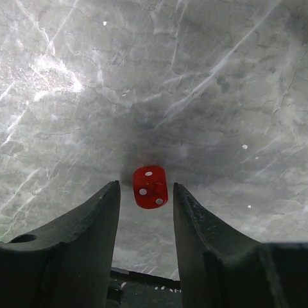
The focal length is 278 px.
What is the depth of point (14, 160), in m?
0.149
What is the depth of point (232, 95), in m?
0.139
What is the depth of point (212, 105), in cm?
14.1
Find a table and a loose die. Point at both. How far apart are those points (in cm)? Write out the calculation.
Table: at (14, 96), depth ≈ 13.2 cm
Loose die: at (150, 186), depth ≈ 14.7 cm
Difference in the image plane ≈ 7.9 cm
Depth difference = 14.7 - 13.2 = 1.5 cm
Total distance = √(difference in the image plane² + depth difference²) = √(7.9² + 1.5²) = 8.0 cm
